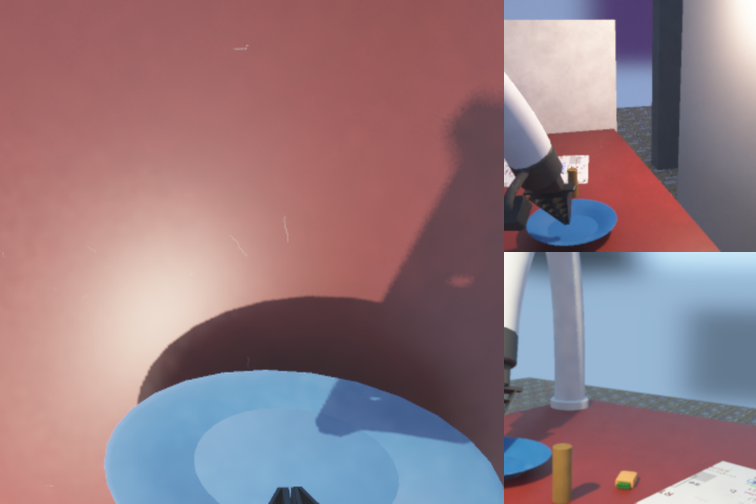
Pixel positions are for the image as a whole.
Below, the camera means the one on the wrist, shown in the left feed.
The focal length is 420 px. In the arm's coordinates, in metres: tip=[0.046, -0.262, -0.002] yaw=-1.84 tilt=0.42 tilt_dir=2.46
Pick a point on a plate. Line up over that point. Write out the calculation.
Plate: at (318, 441)
Where the gripper would land: (294, 448)
Error right in the picture ≈ 0.011 m
Error up in the picture ≈ 0.007 m
Picture right, in the arm's axes = (cos(yaw), sin(yaw)) = (cos(-1.84), sin(-1.84)) = (-0.266, -0.964)
Picture up, in the arm's axes = (-sin(yaw), cos(yaw)) = (0.964, -0.266)
Move = error right · picture right + error up · picture up = 0.011 · (-0.266, -0.964) + 0.007 · (0.964, -0.266) = (0.004, -0.012) m
Goal = tip + move = (0.046, -0.262) + (0.004, -0.012) = (0.050, -0.274) m
Distance to move = √(0.004² + (-0.012)²) = 0.013 m
Lined up before the move (within 0.02 m)? 0.013 < 0.02, so yes
